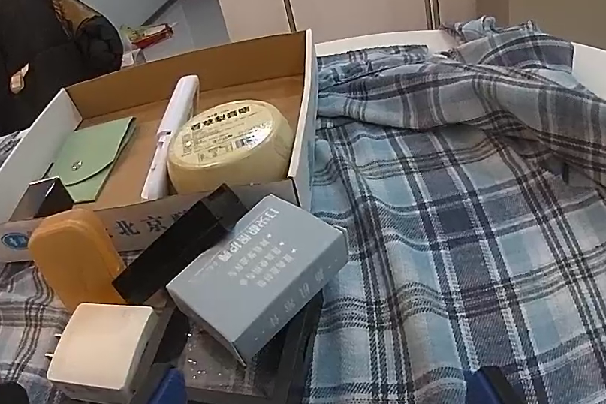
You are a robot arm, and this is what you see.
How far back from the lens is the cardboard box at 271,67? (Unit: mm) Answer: Approximately 355 mm
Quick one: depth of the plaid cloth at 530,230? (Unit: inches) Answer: Approximately 8.6 in
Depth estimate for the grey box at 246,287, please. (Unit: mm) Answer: Approximately 176 mm
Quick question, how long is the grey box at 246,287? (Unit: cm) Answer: Approximately 6.3 cm
